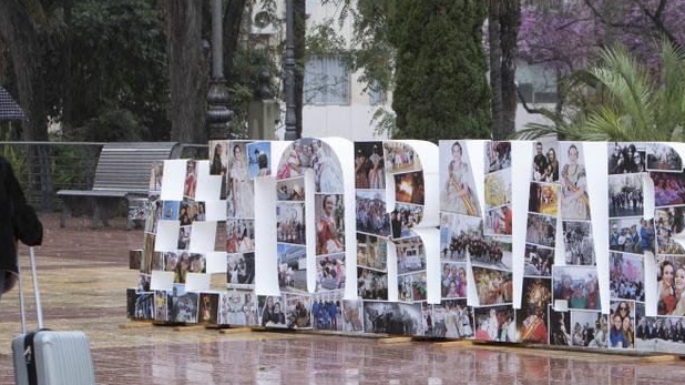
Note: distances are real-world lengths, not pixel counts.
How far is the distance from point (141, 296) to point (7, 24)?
55.1ft

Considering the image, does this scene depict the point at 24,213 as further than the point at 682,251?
No

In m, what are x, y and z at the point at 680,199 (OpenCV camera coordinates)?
(2.23, 0.04, 11.44)

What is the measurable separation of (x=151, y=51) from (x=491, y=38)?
29.0ft

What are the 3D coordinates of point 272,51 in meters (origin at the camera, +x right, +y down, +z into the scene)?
(-1.91, -3.83, 47.17)

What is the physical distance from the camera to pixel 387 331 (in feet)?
42.1

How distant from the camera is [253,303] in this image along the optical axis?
44.0ft

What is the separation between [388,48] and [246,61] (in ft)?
13.8

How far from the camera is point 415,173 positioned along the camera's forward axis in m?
12.5

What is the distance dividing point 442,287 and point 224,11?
21556mm

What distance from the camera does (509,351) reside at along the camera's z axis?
39.7 feet

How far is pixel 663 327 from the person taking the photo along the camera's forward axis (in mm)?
11616

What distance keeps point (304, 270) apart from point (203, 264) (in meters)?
0.95

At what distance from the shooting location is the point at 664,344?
11.6m

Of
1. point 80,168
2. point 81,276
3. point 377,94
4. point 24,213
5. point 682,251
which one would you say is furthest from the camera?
point 377,94

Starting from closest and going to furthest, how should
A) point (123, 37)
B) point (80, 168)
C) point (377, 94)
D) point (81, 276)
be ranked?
point (81, 276) → point (80, 168) → point (123, 37) → point (377, 94)

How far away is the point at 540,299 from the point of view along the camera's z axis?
1215 cm

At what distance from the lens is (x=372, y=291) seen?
12904 mm

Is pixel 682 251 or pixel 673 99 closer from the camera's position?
pixel 682 251

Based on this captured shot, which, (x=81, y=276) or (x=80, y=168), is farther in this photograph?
(x=80, y=168)

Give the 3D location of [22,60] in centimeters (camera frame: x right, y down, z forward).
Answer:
(-557, -230, 3028)

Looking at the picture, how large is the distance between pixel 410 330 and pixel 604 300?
1.59m

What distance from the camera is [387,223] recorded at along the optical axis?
12663mm
